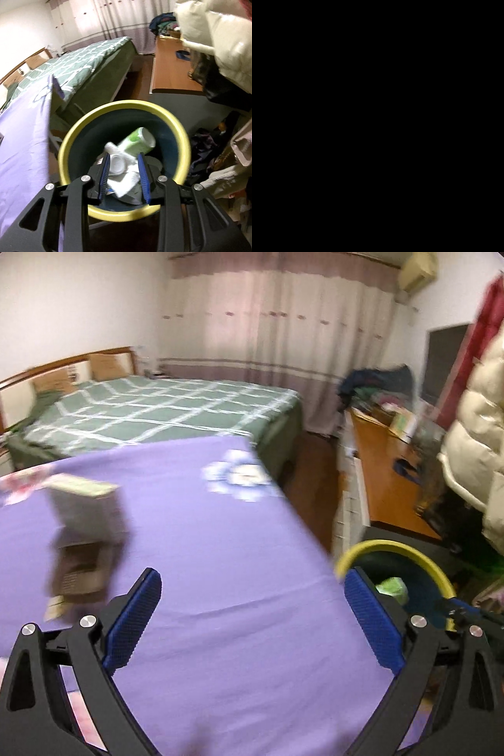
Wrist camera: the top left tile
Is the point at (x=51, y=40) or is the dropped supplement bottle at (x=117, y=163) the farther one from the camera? point at (x=51, y=40)
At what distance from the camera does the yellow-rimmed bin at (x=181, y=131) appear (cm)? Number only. 18.0
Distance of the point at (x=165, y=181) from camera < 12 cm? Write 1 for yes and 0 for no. 1
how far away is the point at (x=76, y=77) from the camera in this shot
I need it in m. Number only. 0.732
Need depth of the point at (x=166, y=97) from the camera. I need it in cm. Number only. 48.9
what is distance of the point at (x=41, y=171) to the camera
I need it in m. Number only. 0.136
